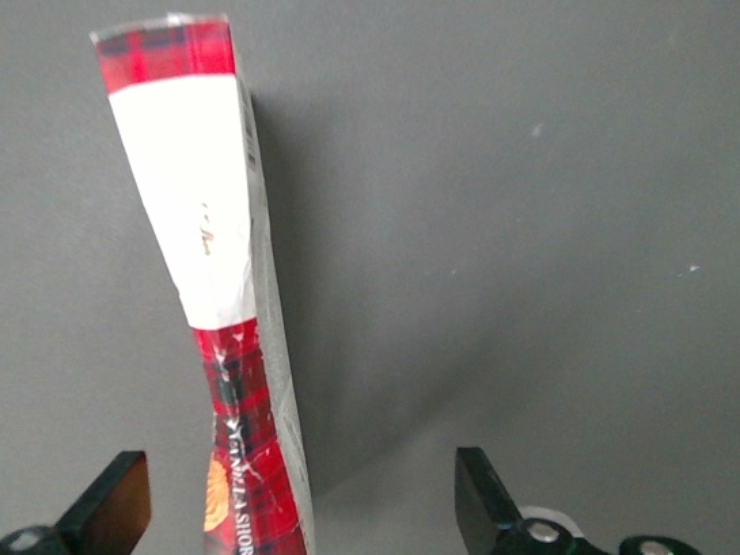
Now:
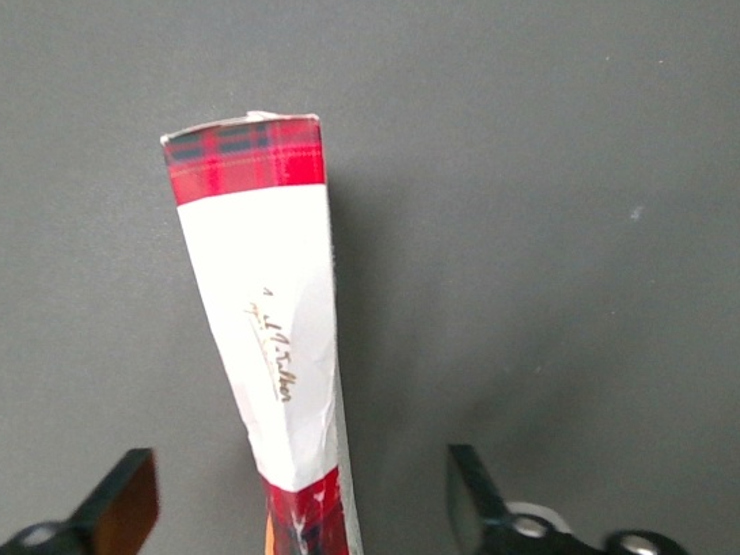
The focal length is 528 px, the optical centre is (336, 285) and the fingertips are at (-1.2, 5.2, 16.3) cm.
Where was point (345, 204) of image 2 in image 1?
[276, 127]
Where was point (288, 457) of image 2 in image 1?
[210, 305]
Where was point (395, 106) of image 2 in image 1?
[319, 34]
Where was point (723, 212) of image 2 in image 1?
[611, 128]
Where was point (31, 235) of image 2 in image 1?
out of view
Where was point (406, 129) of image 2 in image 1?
[330, 56]
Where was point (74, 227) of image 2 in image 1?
[23, 150]
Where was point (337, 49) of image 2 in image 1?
out of view
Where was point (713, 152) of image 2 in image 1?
[602, 75]
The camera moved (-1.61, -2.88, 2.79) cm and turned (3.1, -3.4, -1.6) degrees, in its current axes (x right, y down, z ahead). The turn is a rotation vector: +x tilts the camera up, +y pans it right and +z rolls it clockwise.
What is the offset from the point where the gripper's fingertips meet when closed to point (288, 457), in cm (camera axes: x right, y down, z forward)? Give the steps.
Match in image 1: (210, 305)
Lens distortion: small
With the camera's turn undone = (210, 305) rotated by (-3.1, 3.4, 1.6) degrees = (241, 330)
Shift in y = 330 - 457 = -127 px
Pixels from centre = 330 - 285 = 45 px
Depth = (focal length · move down - pixels from centre · move ahead) / shift = (528 · (-2.88) - 45 · 2.79) / (-127) = (-1520.64 - 125.55) / (-127) = -1646.19 / (-127) = 13.0 cm
Right of the camera = (x - centre x) · depth / focal length = (288 - 336) · 13.0 / 528 = -1.2 cm
Down from the camera = (y - centre y) · depth / focal length = (457 - 285) · 13.0 / 528 = 4.2 cm
From the fingertips = (right, down, depth) - fingertips = (-1.2, 4.2, 13.0) - (-1.2, 5.2, 16.3) = (0.0, -1.0, -3.3) cm
Between the fingers? maybe
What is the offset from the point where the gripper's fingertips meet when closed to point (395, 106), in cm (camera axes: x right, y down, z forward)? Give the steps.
Match in image 1: (319, 34)
Lens distortion: small
With the camera's turn undone = (319, 34) rotated by (-3.1, 3.4, 1.6) degrees = (357, 68)
Shift in x = 357 - 395 = -38 px
Pixels from centre = 357 - 336 = 21 px
Depth = (focal length · move right - pixels from centre · move ahead) / shift = (528 · (-1.61) - 21 · 2.79) / (-38) = (-850.08 - 58.59) / (-38) = -908.67 / (-38) = 23.9 cm
Right of the camera = (x - centre x) · depth / focal length = (395 - 336) · 23.9 / 528 = 2.7 cm
Down from the camera = (y - centre y) · depth / focal length = (106 - 285) · 23.9 / 528 = -8.1 cm
From the fingertips = (right, down, depth) - fingertips = (2.7, -8.1, 23.9) - (-1.2, 5.2, 16.3) = (3.9, -13.3, 7.6) cm
Between the fingers? no
